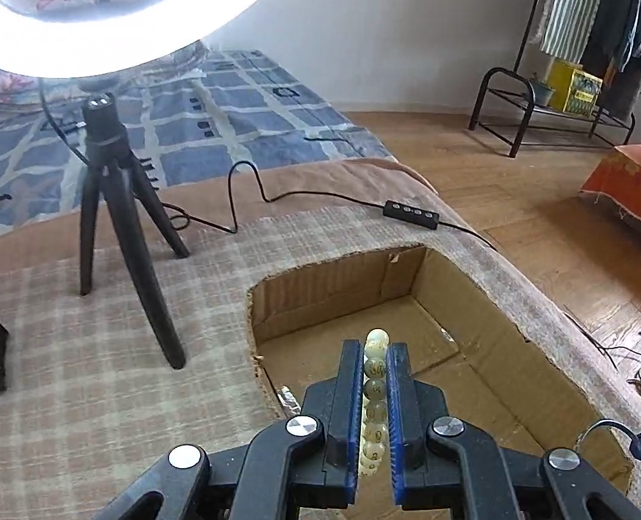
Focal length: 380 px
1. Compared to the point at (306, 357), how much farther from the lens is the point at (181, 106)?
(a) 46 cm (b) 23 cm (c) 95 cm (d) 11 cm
(a)
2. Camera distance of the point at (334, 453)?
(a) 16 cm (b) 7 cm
(b)
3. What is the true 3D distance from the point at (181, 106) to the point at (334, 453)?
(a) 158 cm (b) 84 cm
(b)
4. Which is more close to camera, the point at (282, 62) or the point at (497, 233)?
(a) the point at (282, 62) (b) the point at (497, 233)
(b)
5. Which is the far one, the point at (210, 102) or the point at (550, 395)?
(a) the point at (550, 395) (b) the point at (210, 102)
(b)
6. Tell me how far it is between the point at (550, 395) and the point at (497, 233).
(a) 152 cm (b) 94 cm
(b)
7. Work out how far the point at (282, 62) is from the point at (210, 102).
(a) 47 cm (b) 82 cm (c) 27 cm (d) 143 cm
(b)
